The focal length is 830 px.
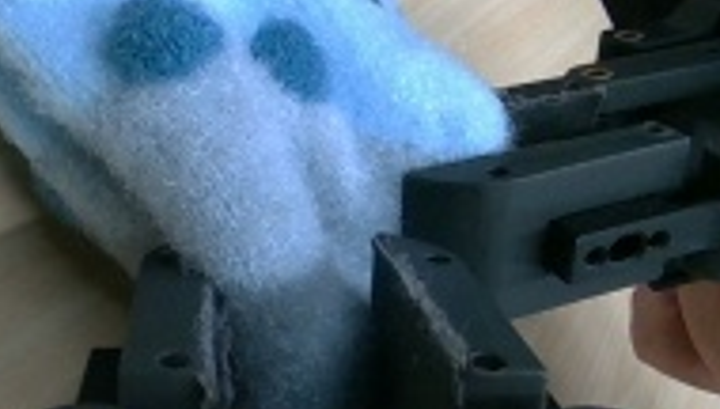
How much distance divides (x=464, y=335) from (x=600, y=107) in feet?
0.276

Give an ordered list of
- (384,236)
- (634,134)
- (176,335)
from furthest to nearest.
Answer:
1. (634,134)
2. (384,236)
3. (176,335)

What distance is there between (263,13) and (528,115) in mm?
48

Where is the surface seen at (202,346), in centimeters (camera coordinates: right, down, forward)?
(-1.5, 1.4, 7.8)

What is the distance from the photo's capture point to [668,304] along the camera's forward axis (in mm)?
205

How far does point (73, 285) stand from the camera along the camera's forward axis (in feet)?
0.377

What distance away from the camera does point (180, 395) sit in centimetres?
7.1

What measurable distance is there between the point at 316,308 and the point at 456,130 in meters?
0.034

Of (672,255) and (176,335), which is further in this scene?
(672,255)

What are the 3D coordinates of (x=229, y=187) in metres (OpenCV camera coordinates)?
(-0.015, -0.002, 0.090)

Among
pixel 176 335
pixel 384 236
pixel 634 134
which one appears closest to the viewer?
pixel 176 335

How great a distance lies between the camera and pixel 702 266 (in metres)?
0.136

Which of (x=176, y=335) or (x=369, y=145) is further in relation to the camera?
(x=369, y=145)

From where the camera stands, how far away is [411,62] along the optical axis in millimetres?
117

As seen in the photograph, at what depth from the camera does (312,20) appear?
4.78 inches

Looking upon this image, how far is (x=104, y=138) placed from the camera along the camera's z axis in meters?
0.089

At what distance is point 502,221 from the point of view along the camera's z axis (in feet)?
0.331

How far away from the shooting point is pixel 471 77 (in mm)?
135

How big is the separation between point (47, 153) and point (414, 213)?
50 mm

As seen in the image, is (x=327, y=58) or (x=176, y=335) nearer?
(x=176, y=335)

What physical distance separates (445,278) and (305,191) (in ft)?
0.066

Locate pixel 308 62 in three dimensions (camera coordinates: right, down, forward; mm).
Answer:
(-8, -20, 118)

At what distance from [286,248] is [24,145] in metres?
0.044
